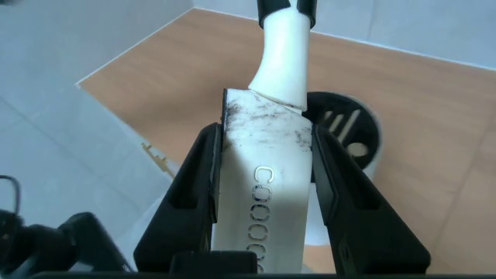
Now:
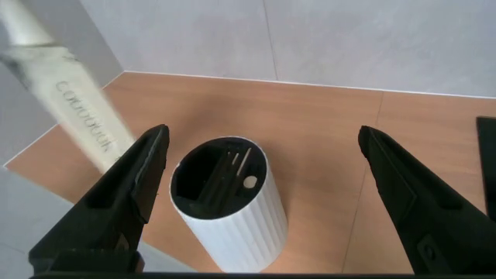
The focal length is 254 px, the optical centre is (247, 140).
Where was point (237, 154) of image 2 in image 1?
[340, 116]
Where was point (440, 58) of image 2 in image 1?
out of view
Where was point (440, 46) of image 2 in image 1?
out of view
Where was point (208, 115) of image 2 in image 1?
hidden
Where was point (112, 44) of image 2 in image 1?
out of view
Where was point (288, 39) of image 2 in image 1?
out of view
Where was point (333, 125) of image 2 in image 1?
[433, 103]
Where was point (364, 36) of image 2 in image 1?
out of view
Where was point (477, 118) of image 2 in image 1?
out of view
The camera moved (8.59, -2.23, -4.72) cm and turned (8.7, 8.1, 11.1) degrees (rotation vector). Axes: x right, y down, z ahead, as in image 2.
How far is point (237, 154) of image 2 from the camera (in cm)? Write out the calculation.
Same point in image 1: (340, 116)
Lens distortion: small
With the camera's turn undone = (340, 116) rotated by (-8.7, -8.1, -11.1) degrees = (298, 141)
Parallax in x = 298 - 237 = 61 px
Pixels from centre = 298 - 247 = 51 px
Depth = (focal length * move right - pixels from centre * move ahead) / parallax = (254 * 8.59 - 51 * (-4.72)) / 61 = (2181.86 - (-240.72)) / 61 = 2422.58 / 61 = 39.7 cm
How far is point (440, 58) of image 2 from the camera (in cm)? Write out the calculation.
Same point in image 1: out of view, so can't triangulate
Depth by eye ~ 53.8 cm
